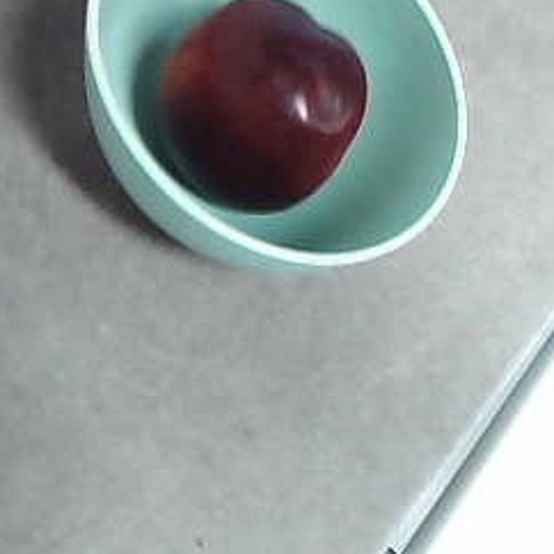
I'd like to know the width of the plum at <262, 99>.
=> ~6.1cm
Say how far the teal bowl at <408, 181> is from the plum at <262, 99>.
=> ~6.2cm
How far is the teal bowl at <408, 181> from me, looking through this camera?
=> ~34.0cm
